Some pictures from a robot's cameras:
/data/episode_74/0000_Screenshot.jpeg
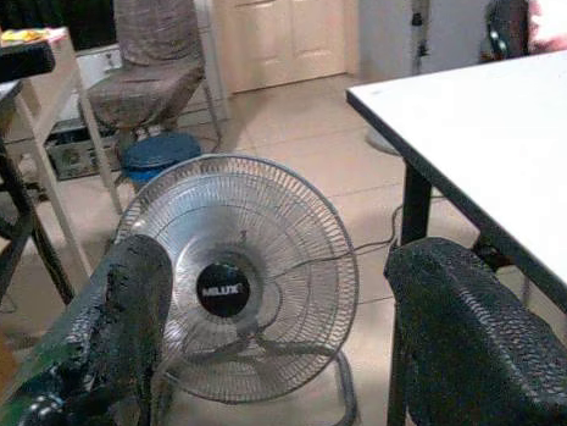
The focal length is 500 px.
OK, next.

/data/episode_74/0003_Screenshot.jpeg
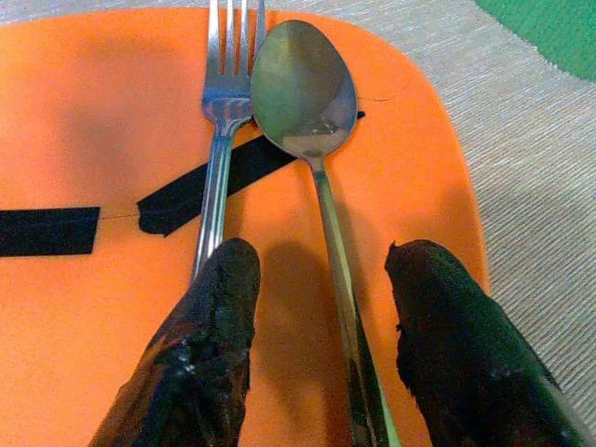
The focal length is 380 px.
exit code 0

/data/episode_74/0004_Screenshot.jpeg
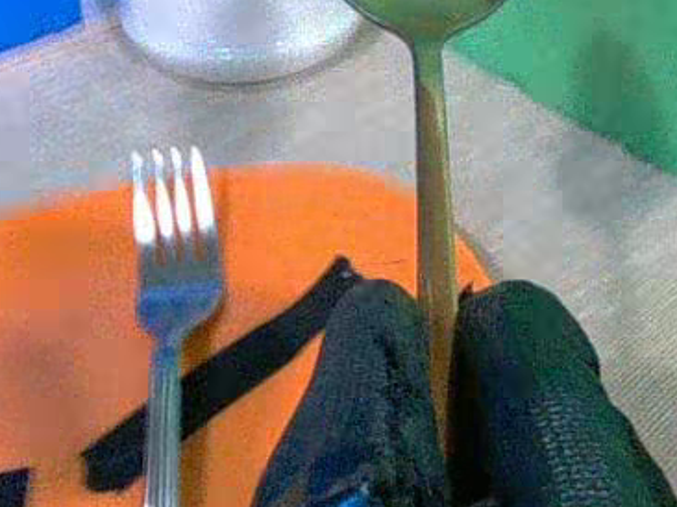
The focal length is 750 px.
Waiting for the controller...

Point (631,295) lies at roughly 23 cm from the camera.
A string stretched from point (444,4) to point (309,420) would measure 9 cm.
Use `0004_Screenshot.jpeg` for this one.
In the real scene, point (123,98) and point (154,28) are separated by 4 cm, point to point.
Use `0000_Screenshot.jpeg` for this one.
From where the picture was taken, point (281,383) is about 86 cm away.
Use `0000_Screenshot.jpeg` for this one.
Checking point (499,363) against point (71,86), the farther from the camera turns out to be point (71,86).
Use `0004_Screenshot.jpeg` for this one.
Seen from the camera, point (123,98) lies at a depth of 33 cm.
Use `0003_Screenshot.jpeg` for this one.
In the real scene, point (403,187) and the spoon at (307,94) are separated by 5 cm, point to point.
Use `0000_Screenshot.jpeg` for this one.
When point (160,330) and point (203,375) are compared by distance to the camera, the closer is point (160,330).
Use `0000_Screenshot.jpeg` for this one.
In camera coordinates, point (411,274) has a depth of 9 cm.
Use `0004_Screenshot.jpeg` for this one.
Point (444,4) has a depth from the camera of 13 cm.
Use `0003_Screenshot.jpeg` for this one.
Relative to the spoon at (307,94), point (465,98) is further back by 3 cm.
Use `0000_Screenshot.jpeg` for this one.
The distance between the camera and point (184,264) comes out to 83 cm.
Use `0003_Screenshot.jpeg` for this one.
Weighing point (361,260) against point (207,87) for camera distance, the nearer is point (361,260).
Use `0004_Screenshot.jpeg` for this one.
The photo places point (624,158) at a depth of 28 cm.
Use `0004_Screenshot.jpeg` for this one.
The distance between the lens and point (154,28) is 31 cm.
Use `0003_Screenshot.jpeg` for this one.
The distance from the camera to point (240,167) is 14 cm.
